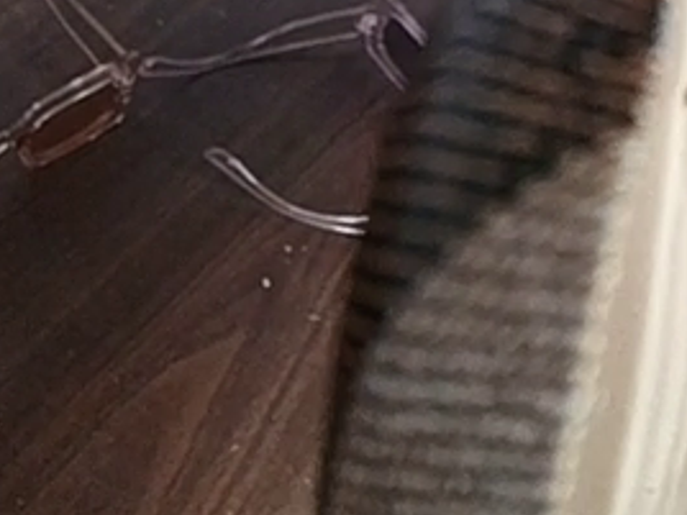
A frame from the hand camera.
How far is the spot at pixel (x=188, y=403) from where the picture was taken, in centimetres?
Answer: Around 32.0 centimetres
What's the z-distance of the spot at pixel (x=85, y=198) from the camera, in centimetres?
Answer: Around 35.6 centimetres
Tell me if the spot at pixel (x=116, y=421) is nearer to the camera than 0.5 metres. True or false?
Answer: True
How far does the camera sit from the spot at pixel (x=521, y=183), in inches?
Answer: Around 1.8 inches
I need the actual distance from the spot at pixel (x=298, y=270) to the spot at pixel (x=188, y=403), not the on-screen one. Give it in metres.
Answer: Around 0.083 metres
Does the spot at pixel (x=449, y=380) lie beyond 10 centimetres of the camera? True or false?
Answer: False
